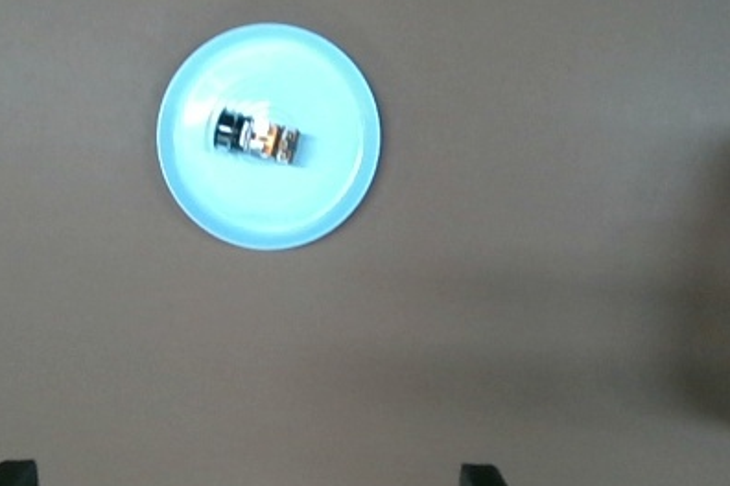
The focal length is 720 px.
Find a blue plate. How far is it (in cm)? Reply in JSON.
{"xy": [277, 70], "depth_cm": 60.3}
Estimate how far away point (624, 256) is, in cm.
60.5
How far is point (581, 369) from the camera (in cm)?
61.4
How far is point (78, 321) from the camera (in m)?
0.637
